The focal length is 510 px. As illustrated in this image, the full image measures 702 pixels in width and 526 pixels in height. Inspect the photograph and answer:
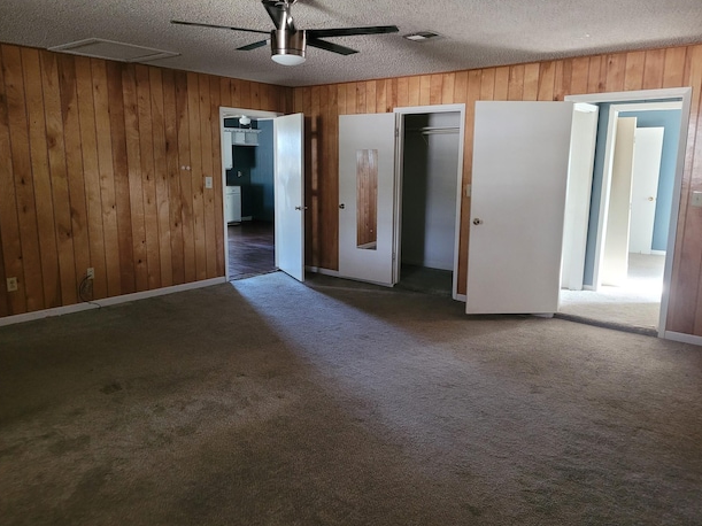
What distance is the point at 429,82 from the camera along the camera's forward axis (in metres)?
5.32

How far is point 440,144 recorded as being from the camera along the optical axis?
21.8 feet

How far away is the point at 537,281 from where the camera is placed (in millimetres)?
4726

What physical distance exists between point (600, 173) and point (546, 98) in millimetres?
1472

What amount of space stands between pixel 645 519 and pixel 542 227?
9.59 feet

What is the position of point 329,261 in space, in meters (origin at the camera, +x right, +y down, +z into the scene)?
(-0.28, -0.02, 6.55)

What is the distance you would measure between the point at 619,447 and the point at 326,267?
4402mm

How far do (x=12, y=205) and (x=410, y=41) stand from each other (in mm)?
3497

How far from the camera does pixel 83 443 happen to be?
2.59 m

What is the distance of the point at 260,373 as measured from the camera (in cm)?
344

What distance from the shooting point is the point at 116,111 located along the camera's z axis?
15.8 feet

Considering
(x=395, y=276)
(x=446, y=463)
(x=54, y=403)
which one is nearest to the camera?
(x=446, y=463)

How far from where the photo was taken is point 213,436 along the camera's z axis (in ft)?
8.74

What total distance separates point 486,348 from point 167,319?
276cm

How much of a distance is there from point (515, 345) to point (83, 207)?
3.98 metres

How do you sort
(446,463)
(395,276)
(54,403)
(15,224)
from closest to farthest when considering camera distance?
(446,463) < (54,403) < (15,224) < (395,276)

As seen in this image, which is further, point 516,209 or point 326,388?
point 516,209

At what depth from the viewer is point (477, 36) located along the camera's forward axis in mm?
3740

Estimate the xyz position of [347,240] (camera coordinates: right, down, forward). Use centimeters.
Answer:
(-4, -27, 624)

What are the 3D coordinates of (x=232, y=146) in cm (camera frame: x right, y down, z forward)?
(-263, -259, 1139)

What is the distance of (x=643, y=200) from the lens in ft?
25.5

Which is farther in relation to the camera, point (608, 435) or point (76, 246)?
point (76, 246)
